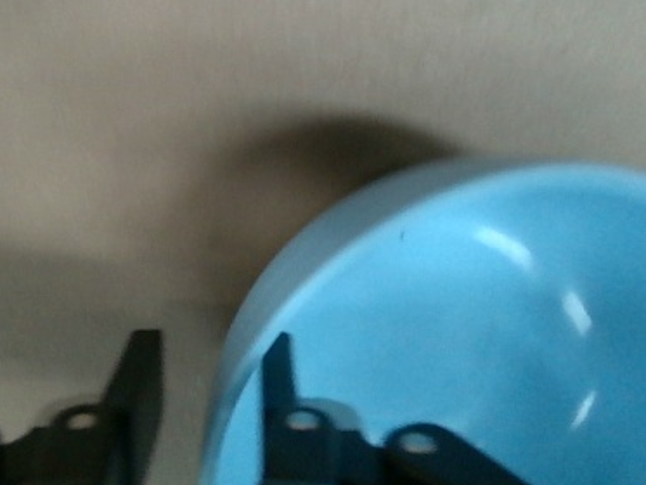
What's the z-distance of the blue bowl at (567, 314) from the camera? -> Approx. 0.183 metres.
pointing at the blue bowl: required horizontal and vertical move -> Right: 0.097 metres, up: 0.014 metres.
